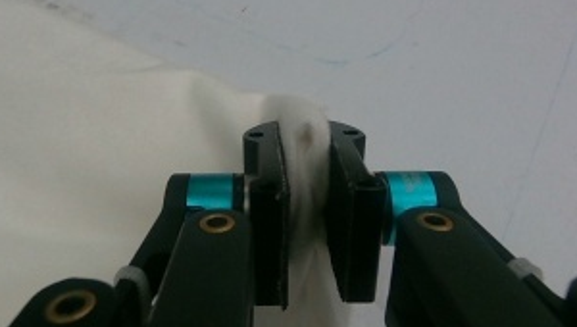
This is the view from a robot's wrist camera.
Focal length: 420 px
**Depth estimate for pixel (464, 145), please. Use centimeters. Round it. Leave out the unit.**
17

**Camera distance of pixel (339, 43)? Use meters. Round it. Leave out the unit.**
0.20

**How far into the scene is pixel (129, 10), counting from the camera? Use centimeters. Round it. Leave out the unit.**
21

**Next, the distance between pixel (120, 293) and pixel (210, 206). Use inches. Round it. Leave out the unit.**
1

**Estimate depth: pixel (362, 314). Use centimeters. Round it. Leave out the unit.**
12

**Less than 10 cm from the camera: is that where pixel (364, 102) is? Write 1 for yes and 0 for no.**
0

